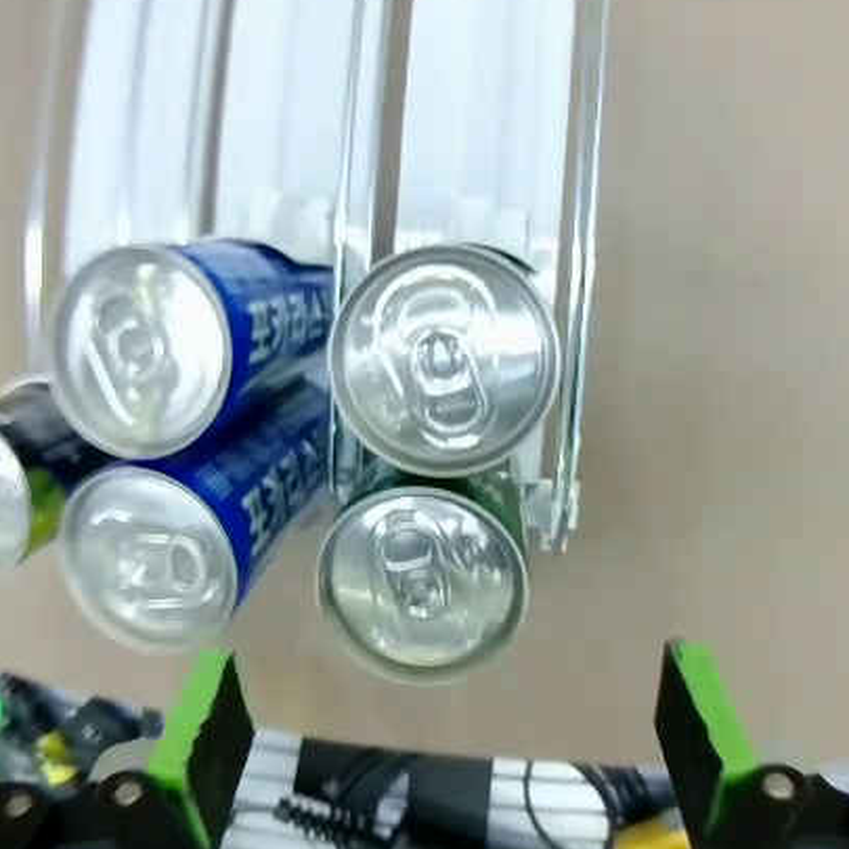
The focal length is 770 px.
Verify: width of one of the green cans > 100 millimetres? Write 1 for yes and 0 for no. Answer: 0
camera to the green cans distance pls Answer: roughly 176 millimetres
